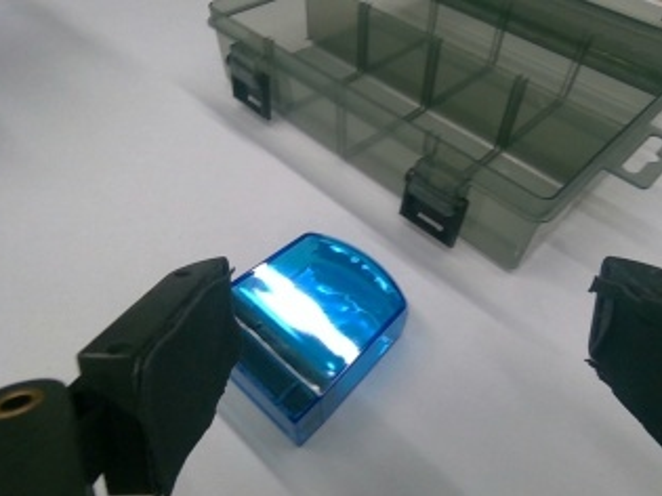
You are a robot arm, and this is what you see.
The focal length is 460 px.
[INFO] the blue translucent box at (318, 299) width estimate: 58 mm
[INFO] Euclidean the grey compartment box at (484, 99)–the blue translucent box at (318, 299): 134 mm
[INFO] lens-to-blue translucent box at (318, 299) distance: 147 mm
